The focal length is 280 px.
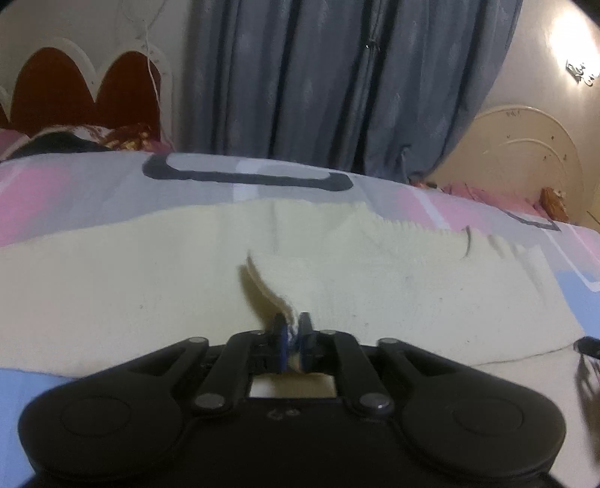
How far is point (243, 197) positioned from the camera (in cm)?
25.6

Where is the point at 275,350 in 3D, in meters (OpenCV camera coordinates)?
(-0.007, 0.038, 0.108)

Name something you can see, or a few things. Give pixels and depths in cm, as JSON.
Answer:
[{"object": "cream cloth", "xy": [263, 270], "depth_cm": 16.7}]

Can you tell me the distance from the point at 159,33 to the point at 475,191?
1727mm

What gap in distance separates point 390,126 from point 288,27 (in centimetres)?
57.7

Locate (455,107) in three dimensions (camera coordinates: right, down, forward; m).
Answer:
(0.729, -0.664, 0.976)

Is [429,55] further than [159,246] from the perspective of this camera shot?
Yes

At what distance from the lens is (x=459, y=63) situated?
0.854 m

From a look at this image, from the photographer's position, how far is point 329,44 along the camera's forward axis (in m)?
0.856

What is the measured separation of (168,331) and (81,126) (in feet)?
3.684

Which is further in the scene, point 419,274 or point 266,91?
point 266,91

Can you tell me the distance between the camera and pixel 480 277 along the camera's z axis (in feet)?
0.751

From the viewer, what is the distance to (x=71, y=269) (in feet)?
0.497

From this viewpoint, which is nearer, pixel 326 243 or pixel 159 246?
pixel 159 246

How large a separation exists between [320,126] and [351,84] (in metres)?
0.230

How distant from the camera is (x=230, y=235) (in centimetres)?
20.7

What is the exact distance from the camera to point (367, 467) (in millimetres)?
40

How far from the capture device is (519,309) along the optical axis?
20.2cm
